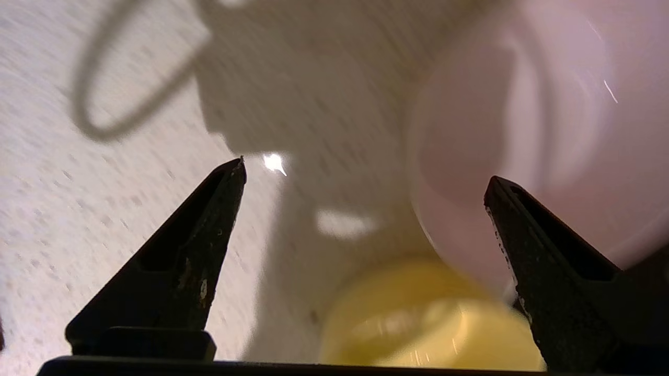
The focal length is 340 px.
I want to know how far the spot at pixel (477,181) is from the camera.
approx. 16.5 centimetres
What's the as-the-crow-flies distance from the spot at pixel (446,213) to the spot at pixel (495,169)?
approx. 3.1 centimetres
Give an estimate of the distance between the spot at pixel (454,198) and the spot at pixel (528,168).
approx. 3.7 centimetres
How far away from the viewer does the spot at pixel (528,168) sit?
approx. 16.3 centimetres
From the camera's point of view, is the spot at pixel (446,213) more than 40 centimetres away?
nope
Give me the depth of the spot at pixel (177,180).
approx. 16.0 centimetres
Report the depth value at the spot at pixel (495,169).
approx. 16.2 centimetres
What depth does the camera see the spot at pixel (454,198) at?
approx. 16.9 centimetres
